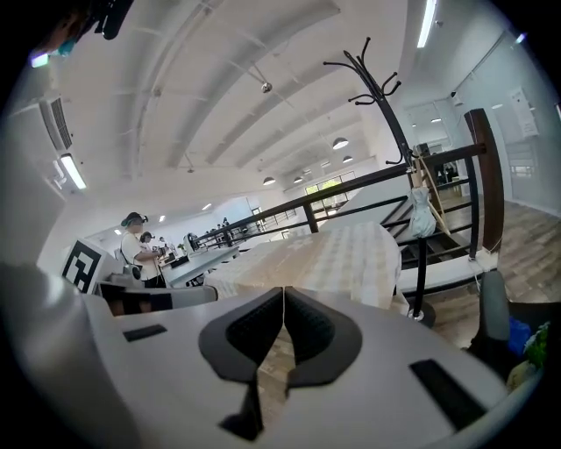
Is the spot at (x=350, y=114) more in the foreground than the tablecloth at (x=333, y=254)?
no
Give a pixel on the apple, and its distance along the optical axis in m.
can't see any apple
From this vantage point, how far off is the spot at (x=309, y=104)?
approx. 3.09 m
